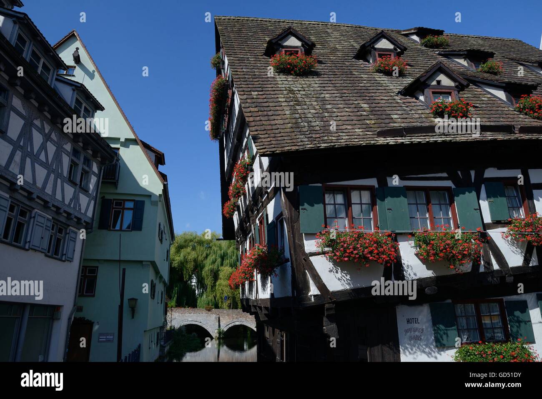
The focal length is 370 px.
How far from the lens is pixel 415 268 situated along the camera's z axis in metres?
7.85

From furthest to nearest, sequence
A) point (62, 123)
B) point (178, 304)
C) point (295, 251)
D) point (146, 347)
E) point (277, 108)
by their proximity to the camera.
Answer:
point (178, 304), point (146, 347), point (62, 123), point (277, 108), point (295, 251)

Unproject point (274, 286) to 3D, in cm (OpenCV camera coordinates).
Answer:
(8, 212, 917)

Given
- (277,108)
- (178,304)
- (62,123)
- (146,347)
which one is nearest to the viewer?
(277,108)

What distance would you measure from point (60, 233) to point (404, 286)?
32.8 feet

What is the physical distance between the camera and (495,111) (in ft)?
32.3

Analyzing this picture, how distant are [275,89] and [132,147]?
809 centimetres

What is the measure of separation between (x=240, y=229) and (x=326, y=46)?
7297mm

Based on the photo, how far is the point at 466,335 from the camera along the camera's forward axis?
8.13 meters

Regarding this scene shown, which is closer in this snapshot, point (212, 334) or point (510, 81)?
point (510, 81)

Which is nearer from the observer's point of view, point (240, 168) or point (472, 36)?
point (240, 168)

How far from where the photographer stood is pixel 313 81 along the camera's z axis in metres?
10.5

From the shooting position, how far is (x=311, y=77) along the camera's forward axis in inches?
421

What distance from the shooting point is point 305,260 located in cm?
747

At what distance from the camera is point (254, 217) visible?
1134 cm

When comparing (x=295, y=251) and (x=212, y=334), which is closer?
(x=295, y=251)

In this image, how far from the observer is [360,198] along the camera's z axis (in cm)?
823

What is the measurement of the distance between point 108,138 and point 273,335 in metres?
10.2

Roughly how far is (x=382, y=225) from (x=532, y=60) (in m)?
11.6

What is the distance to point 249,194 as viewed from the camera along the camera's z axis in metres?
11.9

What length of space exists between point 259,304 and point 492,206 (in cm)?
651

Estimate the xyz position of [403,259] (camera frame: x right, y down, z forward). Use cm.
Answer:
(277, 126, 784)

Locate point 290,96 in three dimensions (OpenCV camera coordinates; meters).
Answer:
(0.50, -2.69, 9.73)
